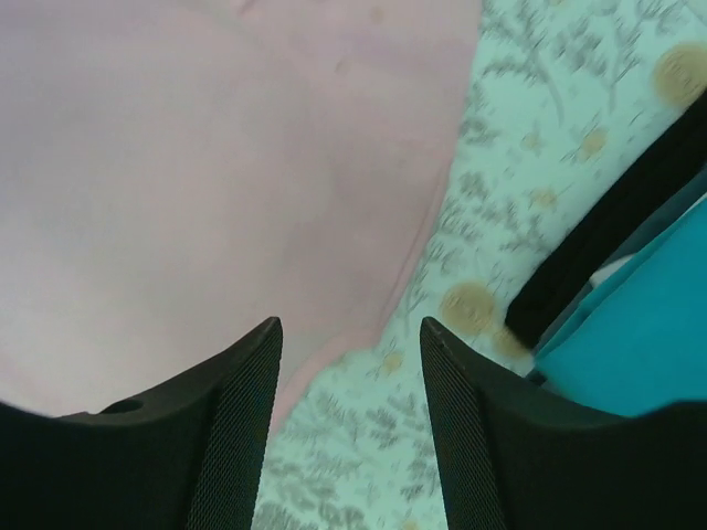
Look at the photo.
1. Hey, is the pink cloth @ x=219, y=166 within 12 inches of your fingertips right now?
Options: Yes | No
Yes
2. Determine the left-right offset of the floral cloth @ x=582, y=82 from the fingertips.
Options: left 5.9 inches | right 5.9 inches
right 5.9 inches
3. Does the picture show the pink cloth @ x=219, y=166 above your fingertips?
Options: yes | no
yes
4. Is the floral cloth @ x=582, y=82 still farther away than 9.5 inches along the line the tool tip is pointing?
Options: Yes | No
No
